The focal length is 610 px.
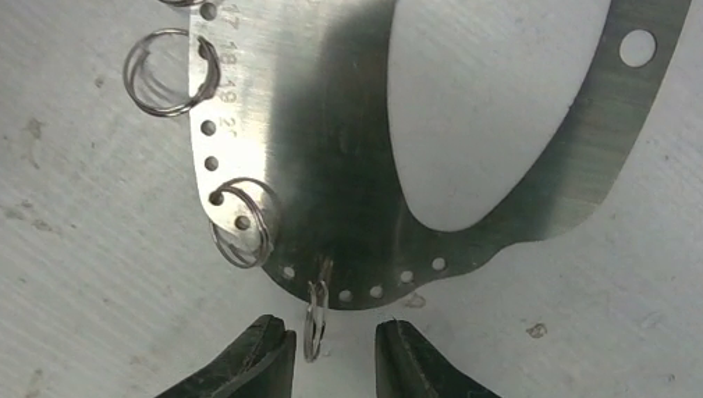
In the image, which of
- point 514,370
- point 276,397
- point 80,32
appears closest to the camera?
point 276,397

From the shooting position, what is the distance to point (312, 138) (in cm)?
16.3

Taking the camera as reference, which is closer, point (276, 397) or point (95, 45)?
point (276, 397)

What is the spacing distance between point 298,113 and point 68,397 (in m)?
0.12

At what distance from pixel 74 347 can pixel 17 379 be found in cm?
2.4

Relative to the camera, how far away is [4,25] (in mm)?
159

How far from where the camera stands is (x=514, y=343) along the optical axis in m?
0.18

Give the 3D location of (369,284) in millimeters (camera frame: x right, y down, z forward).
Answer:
(5, 25, 174)

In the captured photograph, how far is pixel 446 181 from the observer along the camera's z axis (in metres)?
0.17

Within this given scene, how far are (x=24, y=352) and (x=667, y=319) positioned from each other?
0.20 m

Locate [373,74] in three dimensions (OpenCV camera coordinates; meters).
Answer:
(0.006, -0.032, 0.158)

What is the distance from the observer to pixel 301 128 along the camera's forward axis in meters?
0.16

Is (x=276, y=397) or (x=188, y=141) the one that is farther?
(x=188, y=141)

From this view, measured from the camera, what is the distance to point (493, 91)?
158mm

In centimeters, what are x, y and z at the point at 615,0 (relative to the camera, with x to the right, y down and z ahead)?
(6.4, -4.8, 15.2)

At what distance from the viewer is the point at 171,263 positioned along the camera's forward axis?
17.5 cm

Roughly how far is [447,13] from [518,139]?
0.122 feet

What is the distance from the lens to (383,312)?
17.6 cm

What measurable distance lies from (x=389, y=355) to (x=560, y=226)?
7.4 centimetres

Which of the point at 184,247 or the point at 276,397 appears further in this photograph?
the point at 184,247

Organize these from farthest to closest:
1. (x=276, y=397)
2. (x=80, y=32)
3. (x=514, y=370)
(x=514, y=370)
(x=80, y=32)
(x=276, y=397)

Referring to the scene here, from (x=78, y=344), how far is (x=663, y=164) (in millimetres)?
177

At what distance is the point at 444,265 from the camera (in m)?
0.17
